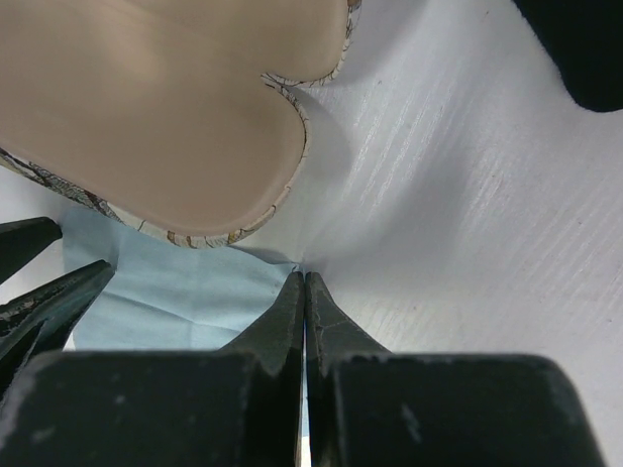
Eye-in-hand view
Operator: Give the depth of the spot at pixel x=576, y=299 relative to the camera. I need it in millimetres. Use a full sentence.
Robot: From the viewpoint of this photo, the spot at pixel x=576, y=299 is 130 mm away.
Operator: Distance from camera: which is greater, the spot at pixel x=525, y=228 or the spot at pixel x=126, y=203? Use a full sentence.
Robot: Comparing the spot at pixel x=126, y=203 and the spot at pixel x=525, y=228, the more distant object is the spot at pixel x=525, y=228.
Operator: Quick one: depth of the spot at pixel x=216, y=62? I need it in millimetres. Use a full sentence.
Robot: In camera coordinates, the spot at pixel x=216, y=62 has a depth of 121 mm.
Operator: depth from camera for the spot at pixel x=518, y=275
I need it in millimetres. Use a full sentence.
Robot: Measured from the camera, the spot at pixel x=518, y=275 is 132 mm away.
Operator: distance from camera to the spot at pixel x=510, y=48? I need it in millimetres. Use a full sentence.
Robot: The range from the camera to the spot at pixel x=510, y=48 is 109 mm.
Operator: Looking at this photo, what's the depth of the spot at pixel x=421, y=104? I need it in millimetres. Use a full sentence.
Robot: The scene depth at the spot at pixel x=421, y=104 is 120 mm.
